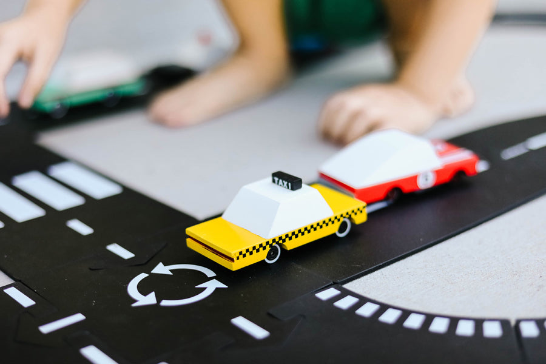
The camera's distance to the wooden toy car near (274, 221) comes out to 45.8 cm.
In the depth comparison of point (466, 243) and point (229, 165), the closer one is point (466, 243).
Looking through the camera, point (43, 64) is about 57.3 cm away.
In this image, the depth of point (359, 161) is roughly 52.3 cm.
